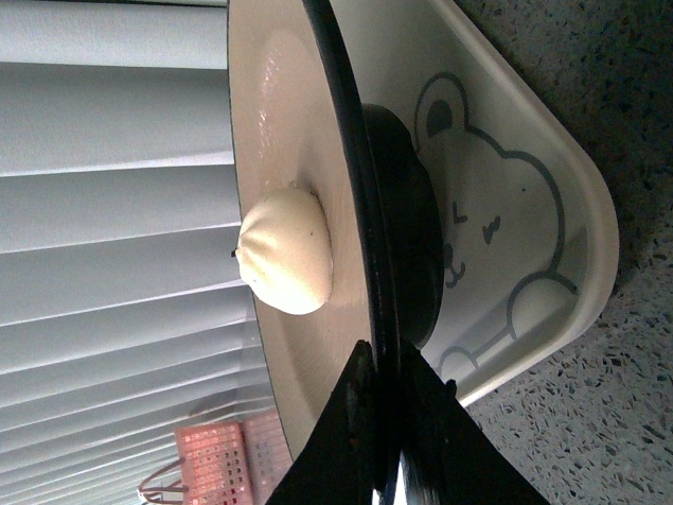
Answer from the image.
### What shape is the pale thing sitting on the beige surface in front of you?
Rounded, like a small dome

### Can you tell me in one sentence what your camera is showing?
A black gripper is at a round beige dish with a black rim and a bun-like item on it, with a white tray decorated with a bear drawing beside it.

### What's the range from the camera to the bun at 286,250? Tell me briefly.
Looks like 6.8 inches.

### What's the z-distance of the bear drawing at 475,179 from the camera? Tell me briefly.
The depth is 5.5 inches.

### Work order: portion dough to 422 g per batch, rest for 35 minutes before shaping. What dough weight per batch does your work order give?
The work order gives 422 g per batch.

### Is point 237,440 at a shallower depth than the tray at 507,189? Write 1 for yes and 0 for no.
0

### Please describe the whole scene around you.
A beige dish with a black rim holds a pale, bun-like item, and black gripper fingers reach in from the bottom. Next to it is a white tray with a cartoon bear on a grey speckled surface. White ridged slats fill the left side, with a pink perforated object near the bottom.

### Point 650,419 is how far from the camera? Tell me briefly.
Somewhere near 3.8 inches.

